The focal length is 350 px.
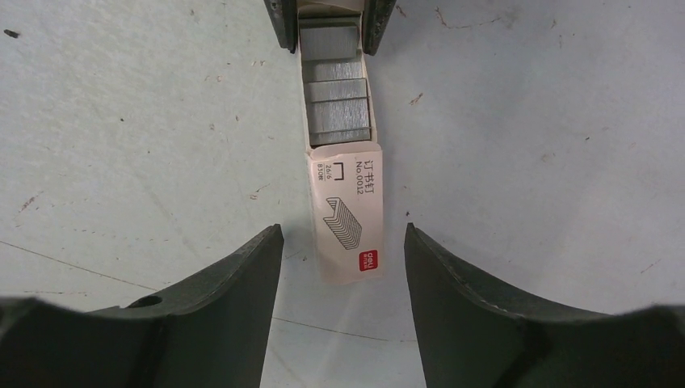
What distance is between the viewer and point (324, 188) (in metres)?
0.136

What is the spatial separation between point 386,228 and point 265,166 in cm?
6.4

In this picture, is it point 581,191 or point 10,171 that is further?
point 581,191

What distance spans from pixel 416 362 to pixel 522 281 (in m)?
0.074

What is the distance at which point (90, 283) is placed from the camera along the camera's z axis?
14.7 centimetres

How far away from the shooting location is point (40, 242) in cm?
14.0

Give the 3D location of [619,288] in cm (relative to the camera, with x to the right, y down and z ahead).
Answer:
(16.7, 5.8, 20.9)

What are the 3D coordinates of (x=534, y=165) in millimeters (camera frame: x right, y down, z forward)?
(97, -15, 177)

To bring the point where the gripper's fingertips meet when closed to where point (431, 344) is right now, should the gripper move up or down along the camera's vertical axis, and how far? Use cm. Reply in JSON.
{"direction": "down", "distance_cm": 2.9}

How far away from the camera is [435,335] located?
100mm

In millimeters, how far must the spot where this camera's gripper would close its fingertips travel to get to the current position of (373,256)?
17

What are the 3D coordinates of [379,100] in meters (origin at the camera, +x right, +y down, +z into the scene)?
(0.015, -0.041, 0.154)

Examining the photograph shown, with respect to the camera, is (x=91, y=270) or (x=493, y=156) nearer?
(x=91, y=270)

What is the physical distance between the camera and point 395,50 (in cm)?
15.1

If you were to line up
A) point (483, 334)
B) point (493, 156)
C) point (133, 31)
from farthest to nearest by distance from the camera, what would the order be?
point (493, 156) → point (133, 31) → point (483, 334)

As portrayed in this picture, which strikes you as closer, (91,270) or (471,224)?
(91,270)

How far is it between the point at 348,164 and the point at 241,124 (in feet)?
0.159

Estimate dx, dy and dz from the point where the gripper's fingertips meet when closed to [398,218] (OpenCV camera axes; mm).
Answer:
(27, -5, 19)

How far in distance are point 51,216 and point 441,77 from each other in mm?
174

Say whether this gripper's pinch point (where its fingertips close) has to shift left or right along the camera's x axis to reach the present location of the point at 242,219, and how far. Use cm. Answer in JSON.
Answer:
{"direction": "left", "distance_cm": 4.4}

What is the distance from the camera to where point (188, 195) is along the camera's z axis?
14.7cm

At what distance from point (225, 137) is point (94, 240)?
0.069 m

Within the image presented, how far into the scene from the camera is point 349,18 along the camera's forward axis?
135 mm

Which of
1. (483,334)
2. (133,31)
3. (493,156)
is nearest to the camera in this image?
(483,334)

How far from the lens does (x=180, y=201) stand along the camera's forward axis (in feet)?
0.482

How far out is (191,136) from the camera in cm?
14.2

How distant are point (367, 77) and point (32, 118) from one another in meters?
0.128
